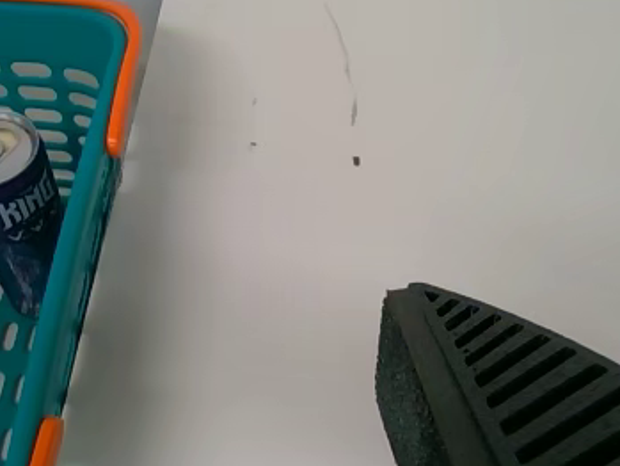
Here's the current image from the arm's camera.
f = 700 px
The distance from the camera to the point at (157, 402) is 304 mm.
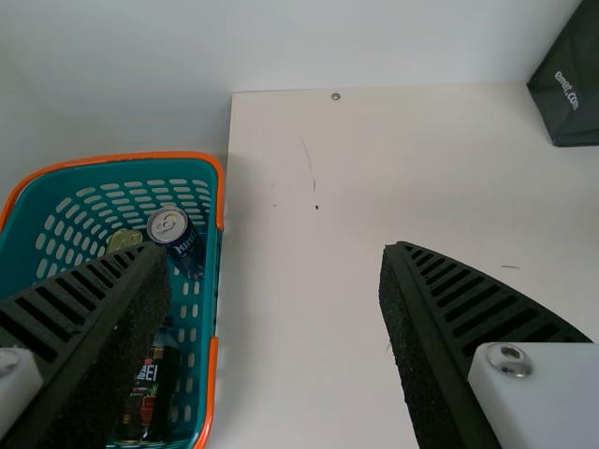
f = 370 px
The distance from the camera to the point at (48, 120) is 616 mm.
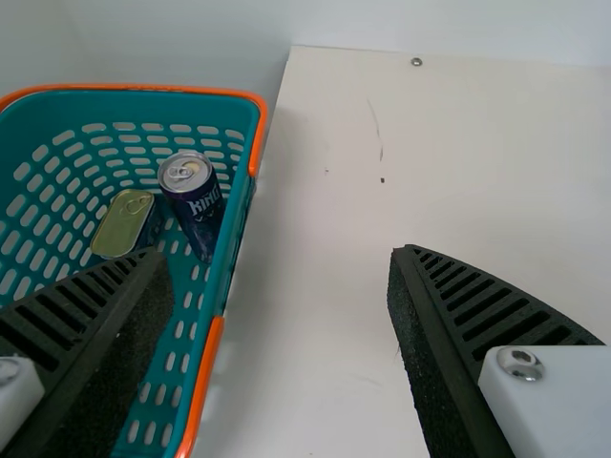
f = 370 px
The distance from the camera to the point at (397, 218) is 359 mm.
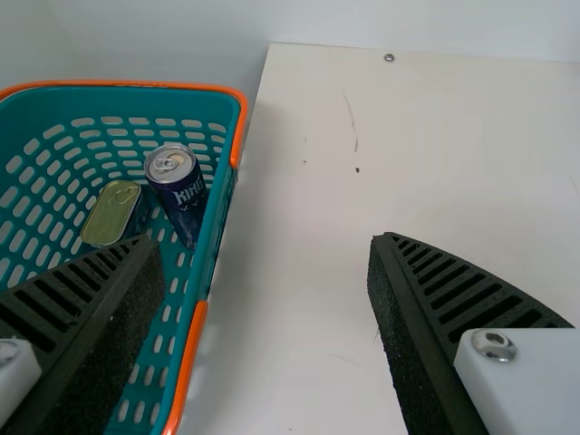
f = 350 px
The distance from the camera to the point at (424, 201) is 363 mm.
